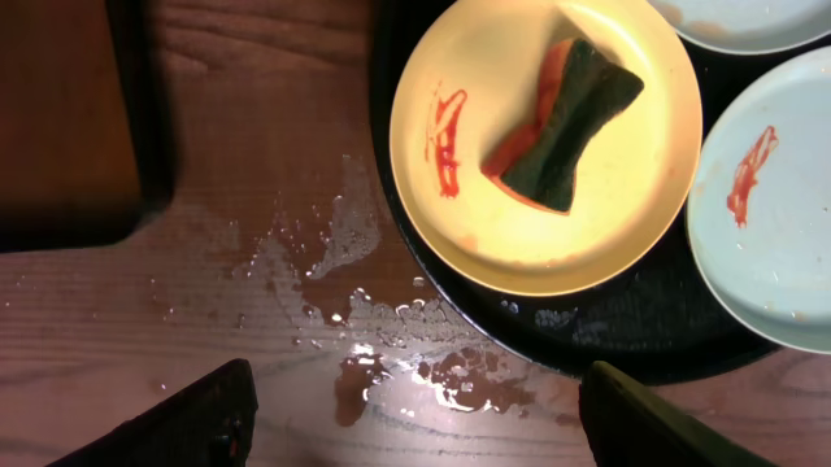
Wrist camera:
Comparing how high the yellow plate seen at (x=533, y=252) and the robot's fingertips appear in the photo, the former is higher.
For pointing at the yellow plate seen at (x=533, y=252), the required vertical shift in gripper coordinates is down.
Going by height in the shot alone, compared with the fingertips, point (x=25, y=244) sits higher.
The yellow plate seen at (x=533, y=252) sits 7.6 inches from the gripper's fingertips.
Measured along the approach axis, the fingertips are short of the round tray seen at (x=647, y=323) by 6.5 inches.
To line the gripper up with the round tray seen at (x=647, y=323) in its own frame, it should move 6.3 inches to the right and 4.4 inches down.
